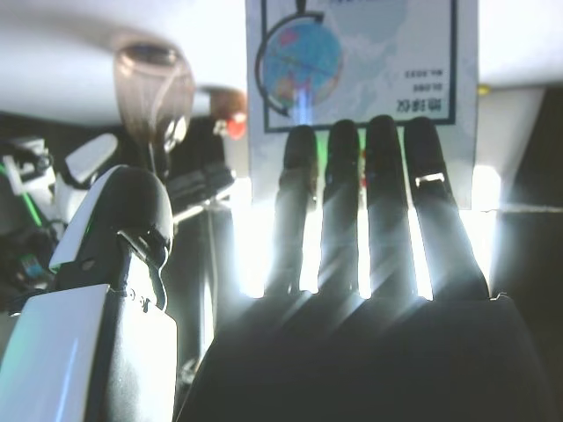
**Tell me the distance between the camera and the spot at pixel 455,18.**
0.156 m.

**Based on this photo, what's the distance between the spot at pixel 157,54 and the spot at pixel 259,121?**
0.197 m.

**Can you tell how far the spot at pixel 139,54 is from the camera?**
0.287 m.

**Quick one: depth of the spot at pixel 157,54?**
0.290 m.

